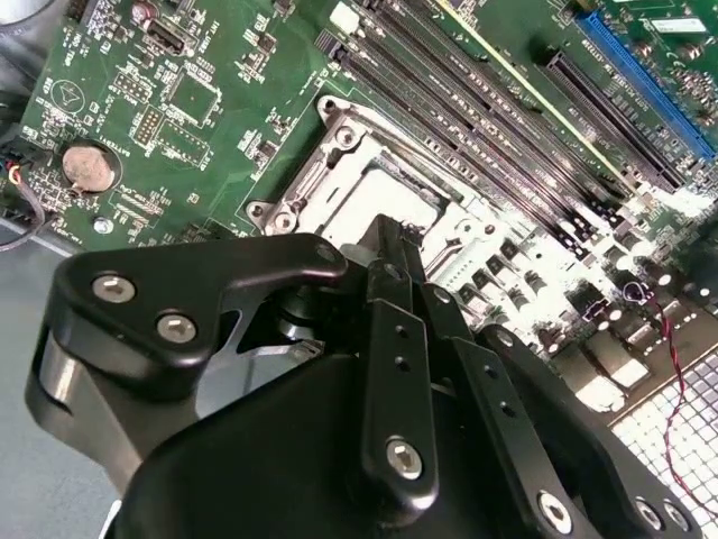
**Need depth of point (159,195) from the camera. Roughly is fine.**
0.20 meters

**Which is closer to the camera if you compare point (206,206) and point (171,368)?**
point (171,368)

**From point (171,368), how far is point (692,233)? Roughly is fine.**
0.25 meters

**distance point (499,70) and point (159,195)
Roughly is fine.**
0.15 meters

